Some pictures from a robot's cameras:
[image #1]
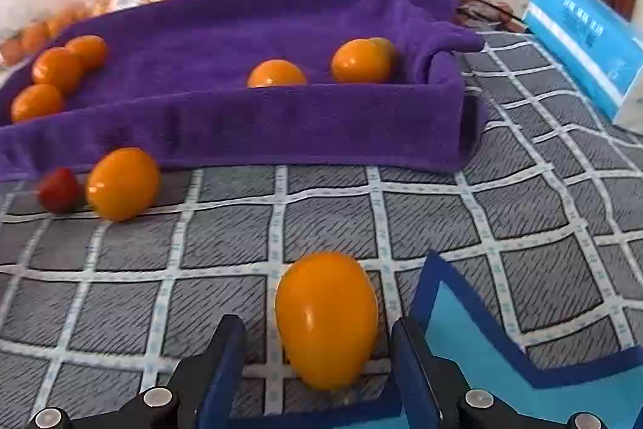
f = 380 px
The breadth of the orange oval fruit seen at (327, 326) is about 3.0 centimetres.
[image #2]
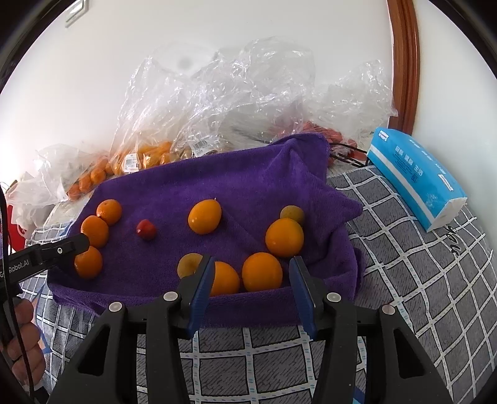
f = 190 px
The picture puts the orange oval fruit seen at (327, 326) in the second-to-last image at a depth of 10.0 centimetres.
